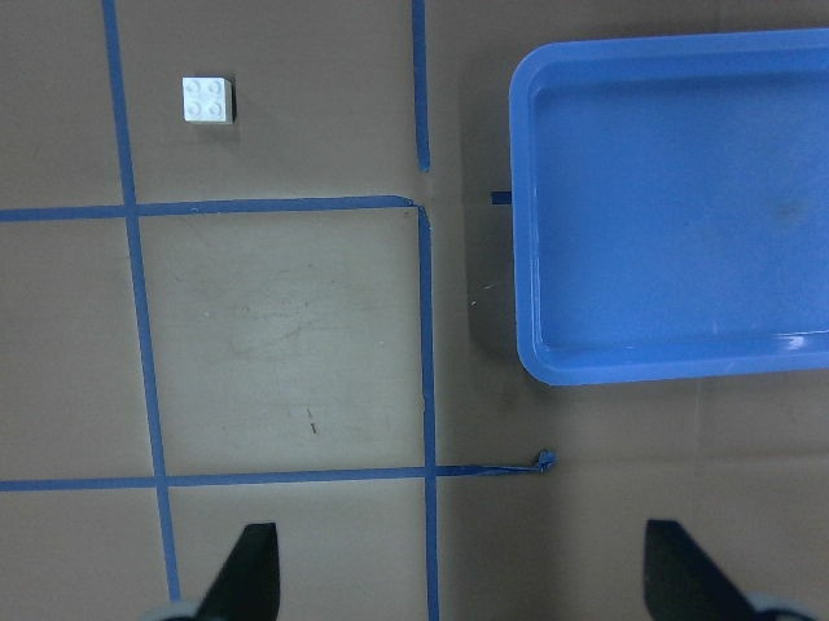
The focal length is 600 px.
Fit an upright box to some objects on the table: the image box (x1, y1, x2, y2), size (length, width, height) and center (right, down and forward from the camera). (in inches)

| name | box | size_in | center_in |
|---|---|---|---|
| white toy brick | [183, 76, 233, 124] | [1.4, 1.3, 0.6] | [-6.3, -6.4, 18.5] |

